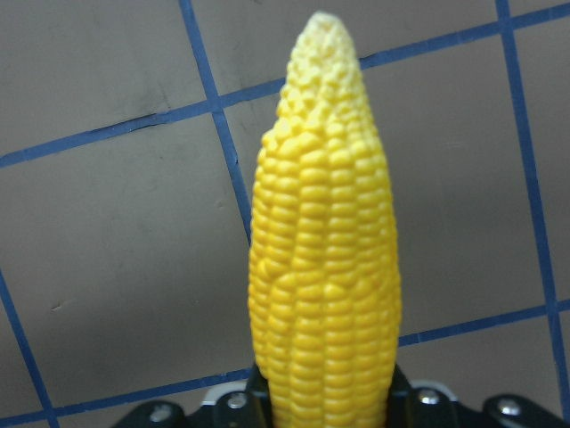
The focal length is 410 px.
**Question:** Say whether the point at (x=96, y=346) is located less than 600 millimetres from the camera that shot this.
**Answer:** Yes.

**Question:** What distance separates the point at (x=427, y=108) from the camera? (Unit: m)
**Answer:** 0.333 metres.

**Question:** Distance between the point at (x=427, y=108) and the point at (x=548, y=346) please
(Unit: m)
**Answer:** 0.235 metres.

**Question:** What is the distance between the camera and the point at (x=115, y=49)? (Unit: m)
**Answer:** 0.338 metres.

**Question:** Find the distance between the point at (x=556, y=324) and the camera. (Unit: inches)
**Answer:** 14.1 inches.

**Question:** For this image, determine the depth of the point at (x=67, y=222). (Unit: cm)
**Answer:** 36.4 centimetres.

